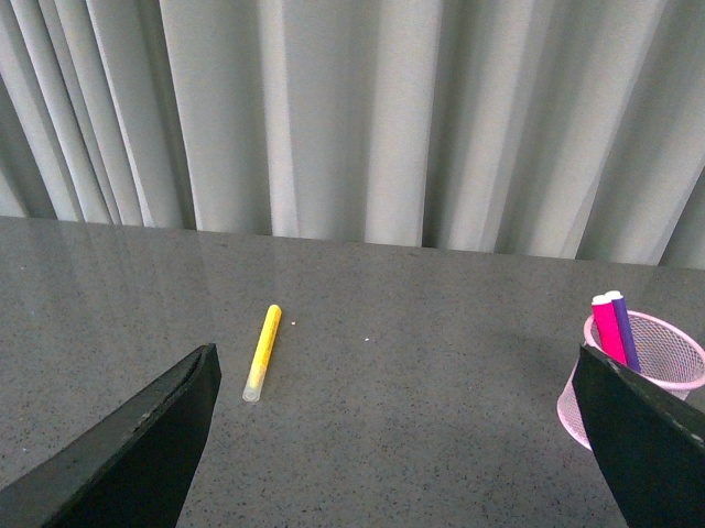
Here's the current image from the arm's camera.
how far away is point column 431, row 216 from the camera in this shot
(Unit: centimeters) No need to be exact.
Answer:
Maybe 69 centimetres.
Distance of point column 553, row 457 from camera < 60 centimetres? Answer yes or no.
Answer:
Yes.
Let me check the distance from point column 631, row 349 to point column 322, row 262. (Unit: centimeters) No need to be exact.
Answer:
roughly 40 centimetres
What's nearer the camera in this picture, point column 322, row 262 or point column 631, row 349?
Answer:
Point column 631, row 349, it seems.
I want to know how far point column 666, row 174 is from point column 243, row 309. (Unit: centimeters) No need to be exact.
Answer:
The distance is about 59 centimetres.
